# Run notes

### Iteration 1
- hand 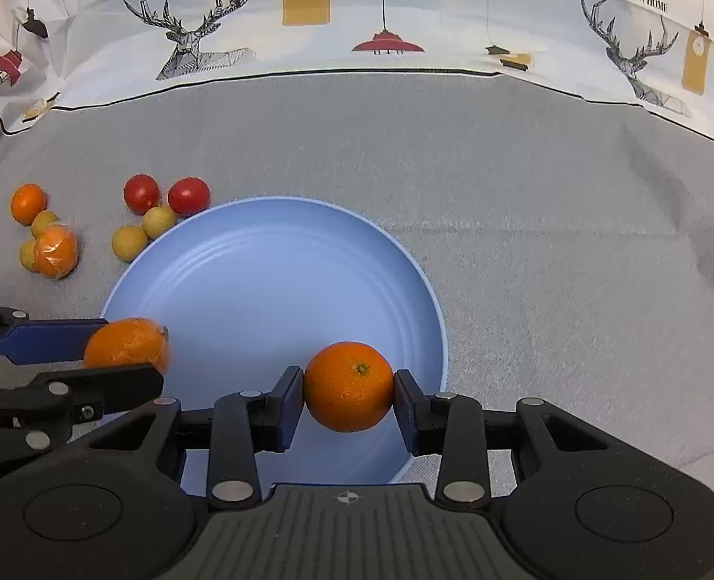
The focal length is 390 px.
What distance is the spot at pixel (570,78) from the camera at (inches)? 15.0 in
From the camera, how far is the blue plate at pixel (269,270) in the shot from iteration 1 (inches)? 9.8 in

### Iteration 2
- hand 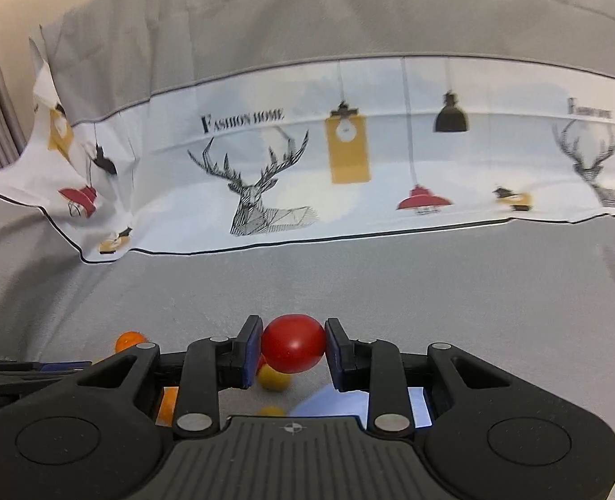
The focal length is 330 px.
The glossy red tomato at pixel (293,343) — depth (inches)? 5.3 in
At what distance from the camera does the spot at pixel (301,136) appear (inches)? 19.9 in
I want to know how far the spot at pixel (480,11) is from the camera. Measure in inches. 14.7 in
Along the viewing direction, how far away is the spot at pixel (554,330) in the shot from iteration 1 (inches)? 9.2 in
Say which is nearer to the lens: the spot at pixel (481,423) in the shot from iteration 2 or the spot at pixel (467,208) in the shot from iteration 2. the spot at pixel (481,423) in the shot from iteration 2

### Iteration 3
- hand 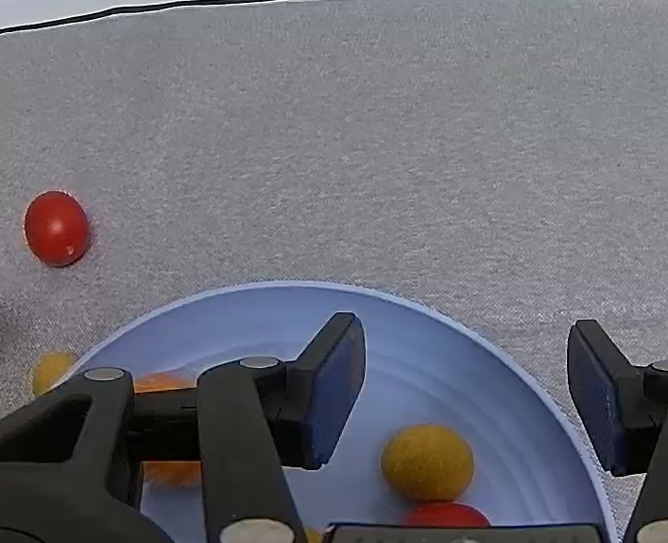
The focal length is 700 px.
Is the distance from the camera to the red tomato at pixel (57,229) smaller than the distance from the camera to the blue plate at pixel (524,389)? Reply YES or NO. NO
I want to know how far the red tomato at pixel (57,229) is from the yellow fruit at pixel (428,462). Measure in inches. 7.4 in

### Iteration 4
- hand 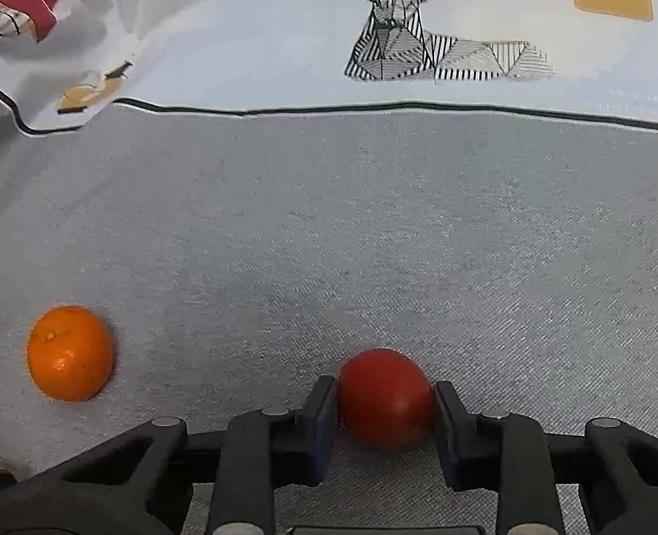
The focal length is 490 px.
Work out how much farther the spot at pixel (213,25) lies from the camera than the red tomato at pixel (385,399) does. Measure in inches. 8.8 in
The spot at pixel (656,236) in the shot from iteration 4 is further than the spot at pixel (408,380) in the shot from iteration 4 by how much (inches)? 1.9 in
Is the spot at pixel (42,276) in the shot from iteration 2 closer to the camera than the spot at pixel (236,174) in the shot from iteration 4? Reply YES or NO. NO
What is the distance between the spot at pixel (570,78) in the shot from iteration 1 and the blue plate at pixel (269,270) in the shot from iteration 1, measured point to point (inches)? 16.7 in
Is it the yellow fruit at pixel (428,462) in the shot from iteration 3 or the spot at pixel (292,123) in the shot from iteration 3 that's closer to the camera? the yellow fruit at pixel (428,462) in the shot from iteration 3
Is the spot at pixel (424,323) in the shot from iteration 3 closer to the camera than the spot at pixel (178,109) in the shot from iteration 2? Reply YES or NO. YES
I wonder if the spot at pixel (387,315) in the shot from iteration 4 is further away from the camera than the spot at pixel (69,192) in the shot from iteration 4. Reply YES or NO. NO
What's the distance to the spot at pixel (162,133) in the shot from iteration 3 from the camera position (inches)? 13.5 in
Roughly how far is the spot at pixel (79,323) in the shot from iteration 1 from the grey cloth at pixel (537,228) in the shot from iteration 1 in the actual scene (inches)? 11.7 in
